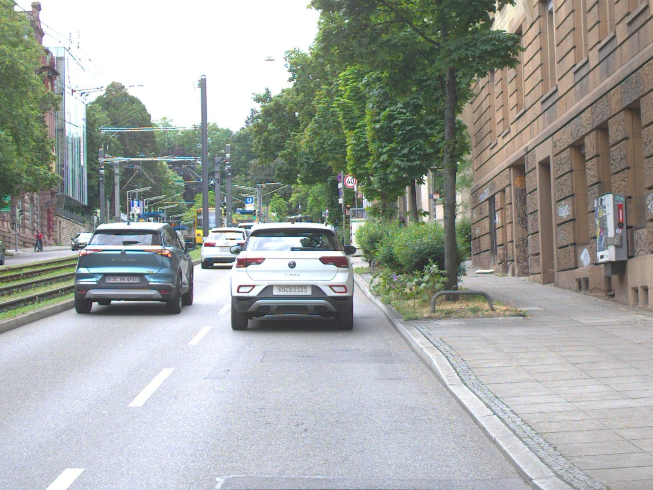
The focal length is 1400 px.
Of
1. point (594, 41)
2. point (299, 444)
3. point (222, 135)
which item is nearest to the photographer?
point (299, 444)

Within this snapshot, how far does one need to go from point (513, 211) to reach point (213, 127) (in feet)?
131

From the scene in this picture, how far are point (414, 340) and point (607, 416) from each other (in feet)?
25.8

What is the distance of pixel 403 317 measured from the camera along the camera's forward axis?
2163 centimetres

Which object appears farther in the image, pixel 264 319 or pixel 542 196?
pixel 542 196

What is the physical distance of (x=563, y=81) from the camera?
96.1 ft

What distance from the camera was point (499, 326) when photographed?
1856 cm

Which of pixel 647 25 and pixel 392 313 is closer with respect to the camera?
pixel 647 25

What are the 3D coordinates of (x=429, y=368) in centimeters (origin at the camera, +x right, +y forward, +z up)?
(111, 1505, -132)

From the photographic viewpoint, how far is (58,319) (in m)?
22.1

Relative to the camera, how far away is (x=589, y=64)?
1012 inches

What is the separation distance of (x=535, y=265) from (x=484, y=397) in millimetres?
21233

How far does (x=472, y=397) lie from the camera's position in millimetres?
12251

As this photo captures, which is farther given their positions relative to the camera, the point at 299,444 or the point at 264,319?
the point at 264,319

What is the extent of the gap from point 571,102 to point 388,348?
1156cm

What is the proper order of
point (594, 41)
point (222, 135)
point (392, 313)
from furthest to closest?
point (222, 135)
point (594, 41)
point (392, 313)

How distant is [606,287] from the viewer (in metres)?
23.8

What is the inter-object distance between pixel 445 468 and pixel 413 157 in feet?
58.5

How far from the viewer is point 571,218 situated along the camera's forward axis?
2710 centimetres

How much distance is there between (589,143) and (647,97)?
4589 mm

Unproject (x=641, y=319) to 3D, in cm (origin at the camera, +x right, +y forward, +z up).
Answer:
(426, 1894, -101)

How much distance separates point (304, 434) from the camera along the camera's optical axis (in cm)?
1034

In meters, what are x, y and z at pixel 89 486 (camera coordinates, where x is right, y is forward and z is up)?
(-1.40, 8.25, -1.41)
